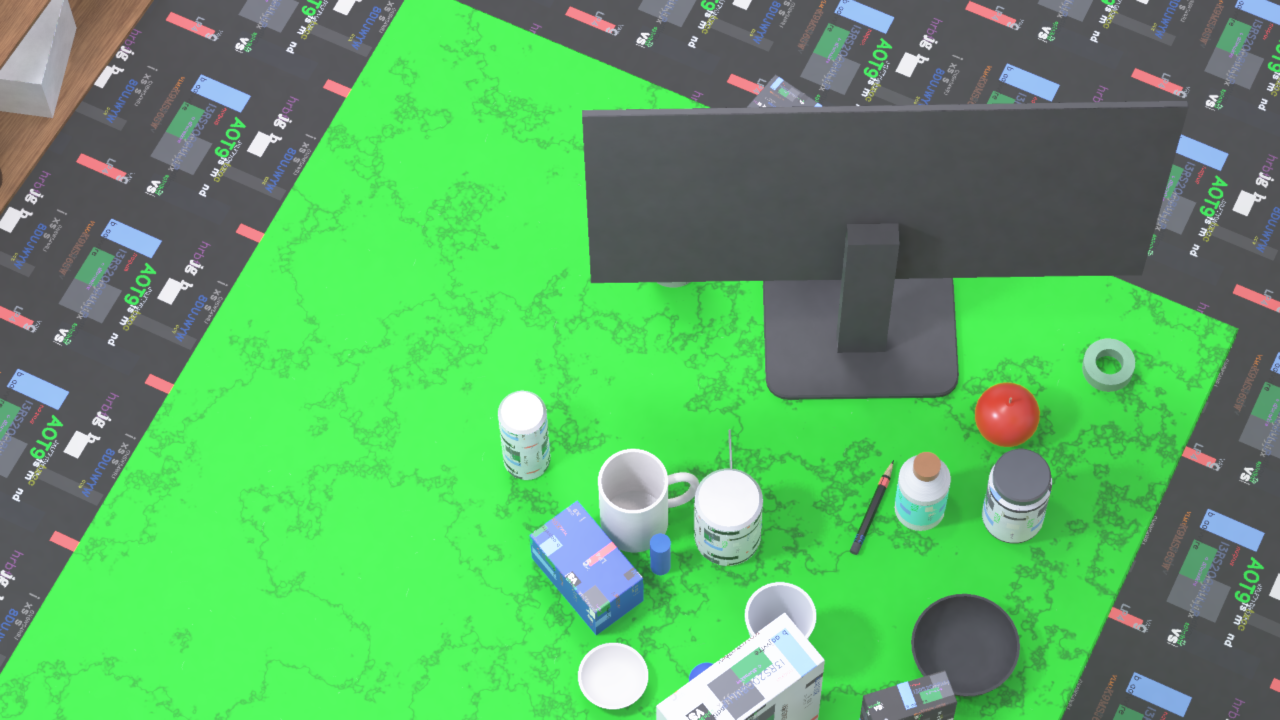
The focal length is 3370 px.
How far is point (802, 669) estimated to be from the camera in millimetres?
3452

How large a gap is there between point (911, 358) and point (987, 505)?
0.220 m

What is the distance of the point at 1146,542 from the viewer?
4.606 meters

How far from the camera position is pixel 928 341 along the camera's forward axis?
3.855m

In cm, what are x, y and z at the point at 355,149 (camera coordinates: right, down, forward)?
(-33.6, -24.8, 398.0)

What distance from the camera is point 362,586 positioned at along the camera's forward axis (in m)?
3.745

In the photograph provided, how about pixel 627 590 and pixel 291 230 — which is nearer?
pixel 627 590

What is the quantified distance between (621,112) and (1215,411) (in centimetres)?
156.0

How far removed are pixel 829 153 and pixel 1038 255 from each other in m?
0.338

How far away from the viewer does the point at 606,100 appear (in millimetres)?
4005

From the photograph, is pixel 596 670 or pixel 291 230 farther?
pixel 291 230

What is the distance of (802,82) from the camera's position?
4919 millimetres

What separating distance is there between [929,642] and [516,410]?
1.706 feet

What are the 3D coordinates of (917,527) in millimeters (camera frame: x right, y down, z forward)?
(309, 187, 3758)

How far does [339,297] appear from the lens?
3897 mm

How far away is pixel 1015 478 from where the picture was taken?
3661mm

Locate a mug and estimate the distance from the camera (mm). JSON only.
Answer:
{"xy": [637, 498], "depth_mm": 3782}
